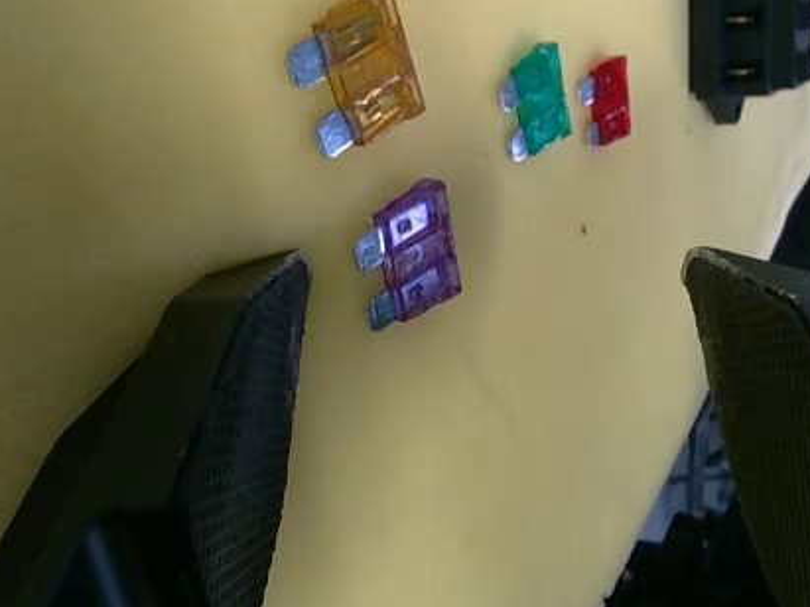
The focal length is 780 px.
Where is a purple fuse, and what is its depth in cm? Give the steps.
Position in the image: (416, 249)
Edge pixels: (398, 198), (417, 315)
Size in pixels = √((417 − 398)² + (315 − 198)²) = 119 px
Actual size ≈ 1.7 cm
Distance = focal length × actual size / size in pixels = 780 × 1.7 / 119 = 11.1 cm
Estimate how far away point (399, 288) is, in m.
0.109
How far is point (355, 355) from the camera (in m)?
0.104
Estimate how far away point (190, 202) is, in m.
0.083
